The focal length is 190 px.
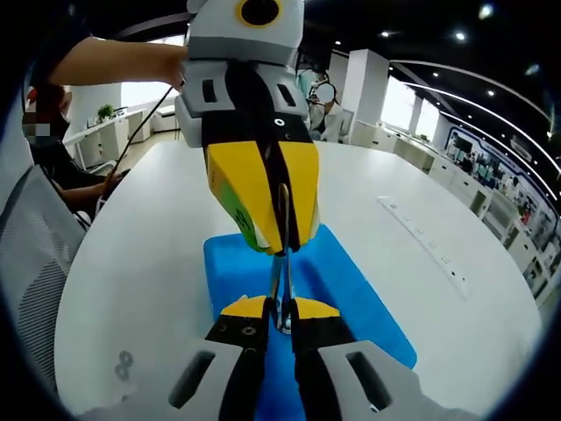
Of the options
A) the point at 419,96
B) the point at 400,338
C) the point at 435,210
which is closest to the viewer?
the point at 400,338

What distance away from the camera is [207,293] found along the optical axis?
0.161 metres

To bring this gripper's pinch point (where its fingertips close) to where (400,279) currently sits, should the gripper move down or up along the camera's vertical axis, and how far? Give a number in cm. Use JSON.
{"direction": "down", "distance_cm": 2.6}

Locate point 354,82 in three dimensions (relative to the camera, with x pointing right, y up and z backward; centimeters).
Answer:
(163.9, 298.8, -316.4)

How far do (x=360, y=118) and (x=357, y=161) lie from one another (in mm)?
3811

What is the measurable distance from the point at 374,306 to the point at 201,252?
0.625 ft

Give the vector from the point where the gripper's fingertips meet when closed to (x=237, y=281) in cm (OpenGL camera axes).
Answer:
(-4.9, -0.5, -4.9)

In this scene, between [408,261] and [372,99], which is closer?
[408,261]

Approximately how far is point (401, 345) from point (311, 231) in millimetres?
120

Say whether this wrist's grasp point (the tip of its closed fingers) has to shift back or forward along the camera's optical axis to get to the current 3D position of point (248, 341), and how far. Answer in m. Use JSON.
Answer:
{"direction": "back", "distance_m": 0.063}

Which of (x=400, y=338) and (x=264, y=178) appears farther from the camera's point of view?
(x=400, y=338)

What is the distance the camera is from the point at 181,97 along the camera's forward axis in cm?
7.3

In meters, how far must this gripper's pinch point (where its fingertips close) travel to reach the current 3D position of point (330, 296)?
0.068

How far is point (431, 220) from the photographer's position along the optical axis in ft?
1.127

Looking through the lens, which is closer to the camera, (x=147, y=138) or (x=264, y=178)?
(x=264, y=178)

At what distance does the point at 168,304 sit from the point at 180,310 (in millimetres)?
15

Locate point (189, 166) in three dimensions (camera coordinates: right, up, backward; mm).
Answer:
(-217, 113, -387)

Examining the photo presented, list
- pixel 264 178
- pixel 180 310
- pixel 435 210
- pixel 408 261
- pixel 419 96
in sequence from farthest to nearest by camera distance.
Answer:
pixel 419 96 → pixel 435 210 → pixel 408 261 → pixel 180 310 → pixel 264 178

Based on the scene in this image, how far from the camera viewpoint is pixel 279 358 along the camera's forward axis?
0.119 meters

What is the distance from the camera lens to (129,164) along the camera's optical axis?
6.618 feet

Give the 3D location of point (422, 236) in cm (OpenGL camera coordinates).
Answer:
(27.8, -4.4, -28.7)

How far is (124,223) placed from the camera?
210mm

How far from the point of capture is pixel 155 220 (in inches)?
9.04

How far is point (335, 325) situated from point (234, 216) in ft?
0.222

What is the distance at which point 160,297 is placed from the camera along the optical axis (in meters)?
0.144

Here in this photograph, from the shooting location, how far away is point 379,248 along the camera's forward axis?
0.809 ft

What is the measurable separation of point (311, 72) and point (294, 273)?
6.547 feet
